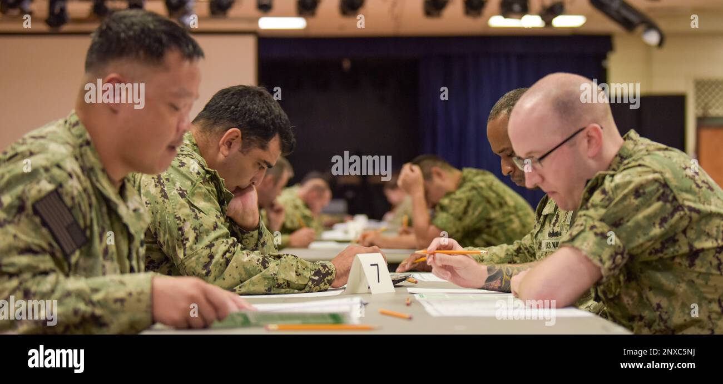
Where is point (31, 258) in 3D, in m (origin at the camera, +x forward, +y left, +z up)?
(1.08, 0.55, -0.11)

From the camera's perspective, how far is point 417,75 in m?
9.44

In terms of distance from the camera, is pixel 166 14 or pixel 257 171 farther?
pixel 166 14

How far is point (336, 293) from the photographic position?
1831 mm

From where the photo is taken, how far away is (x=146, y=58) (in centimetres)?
127

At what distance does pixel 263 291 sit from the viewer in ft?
5.97

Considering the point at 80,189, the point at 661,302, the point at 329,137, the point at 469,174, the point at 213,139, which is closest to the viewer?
the point at 80,189

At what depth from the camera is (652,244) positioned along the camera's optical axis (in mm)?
1401

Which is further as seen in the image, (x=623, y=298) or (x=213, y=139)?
(x=213, y=139)

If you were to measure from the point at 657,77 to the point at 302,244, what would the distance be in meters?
6.06

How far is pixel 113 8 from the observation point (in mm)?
6273

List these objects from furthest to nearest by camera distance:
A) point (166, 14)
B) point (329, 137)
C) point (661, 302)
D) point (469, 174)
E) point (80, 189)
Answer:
point (329, 137), point (166, 14), point (469, 174), point (661, 302), point (80, 189)

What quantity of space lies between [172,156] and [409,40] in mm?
7597

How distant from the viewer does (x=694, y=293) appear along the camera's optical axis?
1.43 m

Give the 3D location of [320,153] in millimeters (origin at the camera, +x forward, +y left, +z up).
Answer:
(9422, 596, 568)

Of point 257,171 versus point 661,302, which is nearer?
point 661,302

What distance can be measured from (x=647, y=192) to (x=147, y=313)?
1.04 metres

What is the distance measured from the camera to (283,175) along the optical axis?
4770mm

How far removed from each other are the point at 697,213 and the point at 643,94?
275 inches

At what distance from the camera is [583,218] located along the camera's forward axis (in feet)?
4.59

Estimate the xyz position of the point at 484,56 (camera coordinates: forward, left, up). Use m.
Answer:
(8.70, -1.65, 1.82)

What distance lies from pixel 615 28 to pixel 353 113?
367 cm

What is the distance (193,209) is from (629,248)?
1.13 m
